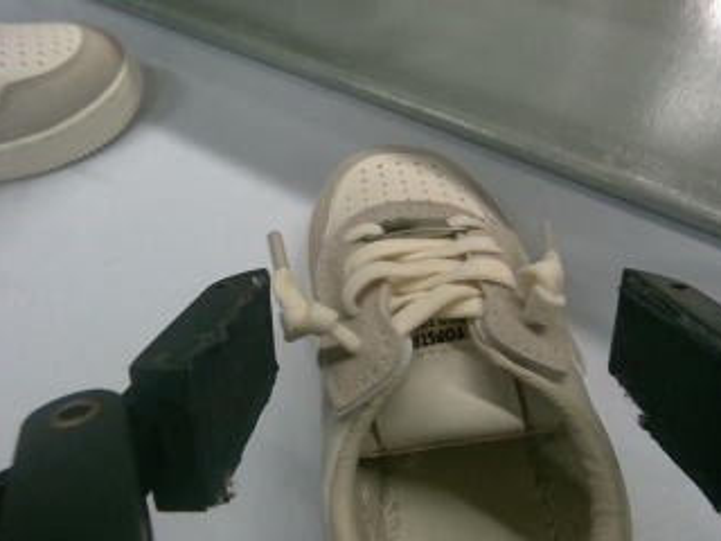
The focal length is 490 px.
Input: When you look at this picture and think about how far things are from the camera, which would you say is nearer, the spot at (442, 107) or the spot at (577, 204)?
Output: the spot at (577, 204)
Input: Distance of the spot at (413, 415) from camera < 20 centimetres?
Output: yes
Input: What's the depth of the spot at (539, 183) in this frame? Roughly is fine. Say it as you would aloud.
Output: twenty centimetres
